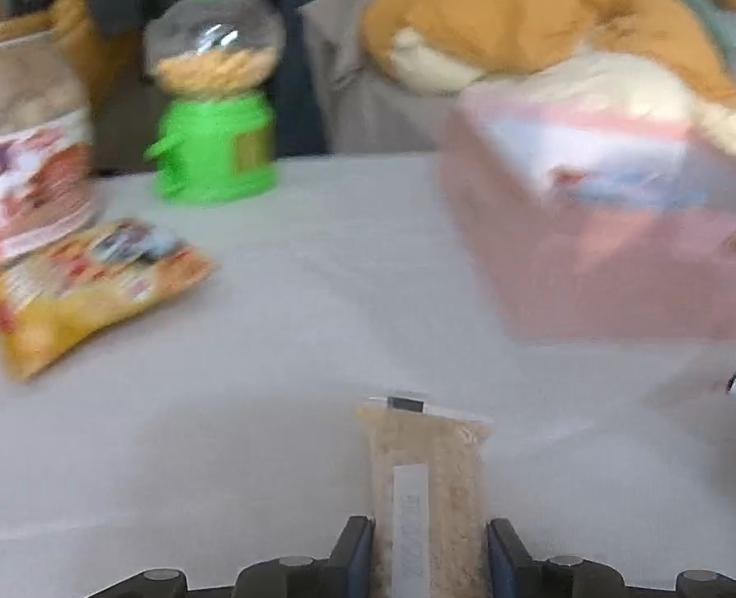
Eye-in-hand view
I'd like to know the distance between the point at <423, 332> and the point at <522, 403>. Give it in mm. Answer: 59 millimetres
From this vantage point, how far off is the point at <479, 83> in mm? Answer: 1052 millimetres
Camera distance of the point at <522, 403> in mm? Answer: 233 millimetres
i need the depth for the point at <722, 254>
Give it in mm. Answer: 258 millimetres
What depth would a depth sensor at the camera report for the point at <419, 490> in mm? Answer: 144 millimetres
